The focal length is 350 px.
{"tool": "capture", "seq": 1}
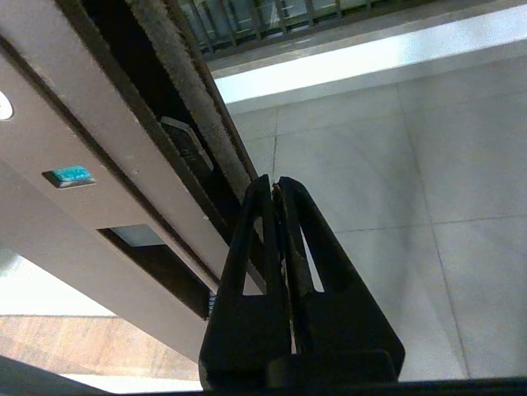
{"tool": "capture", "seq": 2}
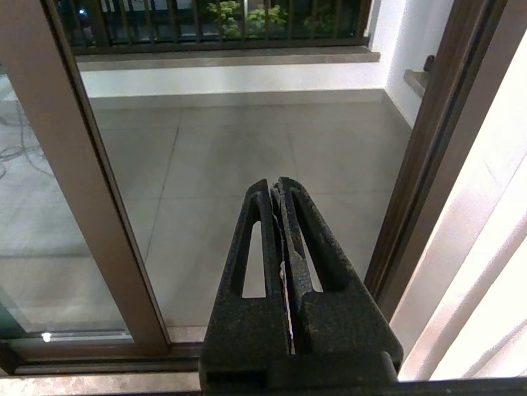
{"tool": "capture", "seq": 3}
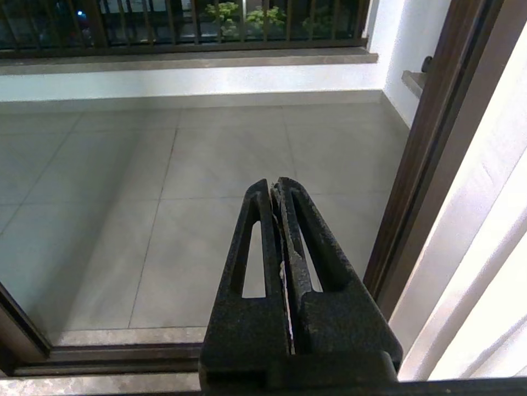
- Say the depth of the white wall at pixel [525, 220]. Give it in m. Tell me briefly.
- Roughly 0.479 m.
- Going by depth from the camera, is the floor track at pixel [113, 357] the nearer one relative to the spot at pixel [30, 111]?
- yep
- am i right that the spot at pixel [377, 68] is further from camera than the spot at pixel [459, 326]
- yep
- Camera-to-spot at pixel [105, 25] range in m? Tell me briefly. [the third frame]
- 1.919 m or so.
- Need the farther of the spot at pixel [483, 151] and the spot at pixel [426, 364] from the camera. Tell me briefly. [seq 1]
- The spot at pixel [483, 151], I'd say.
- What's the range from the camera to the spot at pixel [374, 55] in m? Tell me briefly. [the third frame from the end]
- Maybe 1.548 m.
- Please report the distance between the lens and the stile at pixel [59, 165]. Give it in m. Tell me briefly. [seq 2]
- Somewhere near 0.537 m.
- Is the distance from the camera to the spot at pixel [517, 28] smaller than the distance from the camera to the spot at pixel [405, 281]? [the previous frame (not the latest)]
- yep
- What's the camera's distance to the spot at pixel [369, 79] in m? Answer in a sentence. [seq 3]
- That's 1.994 m.
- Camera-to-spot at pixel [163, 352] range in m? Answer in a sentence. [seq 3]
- It's 0.920 m away.
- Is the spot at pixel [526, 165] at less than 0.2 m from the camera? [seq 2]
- nope
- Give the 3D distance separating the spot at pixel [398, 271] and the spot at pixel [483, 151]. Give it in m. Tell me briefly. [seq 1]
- approx 0.522 m
